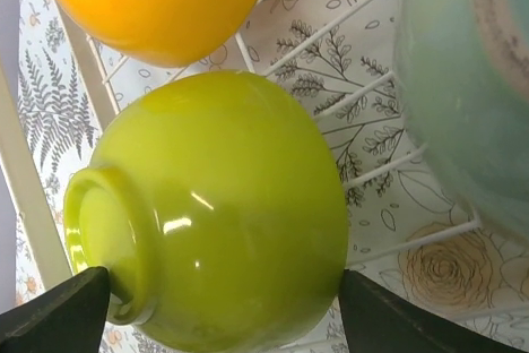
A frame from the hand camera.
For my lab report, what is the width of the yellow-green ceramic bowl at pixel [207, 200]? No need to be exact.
10 cm or so.
